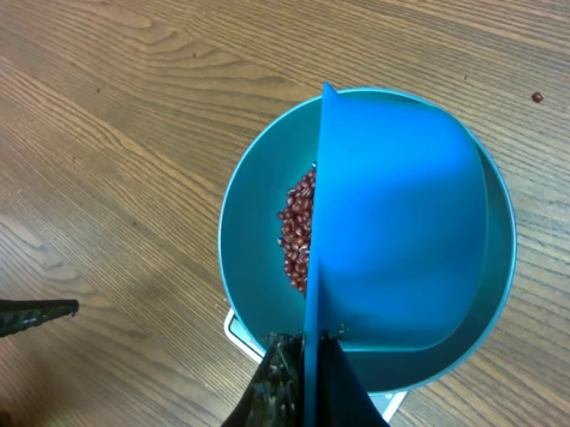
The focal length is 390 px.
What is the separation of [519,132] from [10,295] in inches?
22.42

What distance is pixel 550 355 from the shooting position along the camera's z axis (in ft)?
0.812

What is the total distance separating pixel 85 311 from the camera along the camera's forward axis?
43.5 cm

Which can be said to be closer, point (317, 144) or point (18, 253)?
point (317, 144)

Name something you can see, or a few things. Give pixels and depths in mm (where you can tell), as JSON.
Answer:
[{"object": "small blue scoop", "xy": [401, 214]}, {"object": "blue bowl", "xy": [249, 203], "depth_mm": 260}, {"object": "dark red beans", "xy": [298, 226], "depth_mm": 272}]

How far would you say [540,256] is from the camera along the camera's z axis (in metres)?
0.254

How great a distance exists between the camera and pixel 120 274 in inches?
16.49

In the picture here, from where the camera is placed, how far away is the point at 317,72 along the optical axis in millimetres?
341

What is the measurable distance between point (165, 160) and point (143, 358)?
0.652ft

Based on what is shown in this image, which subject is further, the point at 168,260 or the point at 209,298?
the point at 168,260

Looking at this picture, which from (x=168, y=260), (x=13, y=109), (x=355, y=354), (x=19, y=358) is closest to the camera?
(x=355, y=354)

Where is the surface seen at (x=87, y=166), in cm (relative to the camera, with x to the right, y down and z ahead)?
(-22.1, -5.3, 45.5)

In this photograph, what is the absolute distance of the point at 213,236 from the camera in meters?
0.373

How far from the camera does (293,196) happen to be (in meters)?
0.280

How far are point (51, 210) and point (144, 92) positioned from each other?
18.2 centimetres

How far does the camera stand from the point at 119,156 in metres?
0.435

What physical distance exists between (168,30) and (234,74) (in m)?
0.105

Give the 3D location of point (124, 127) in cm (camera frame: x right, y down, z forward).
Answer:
(-17.3, -9.3, 43.5)
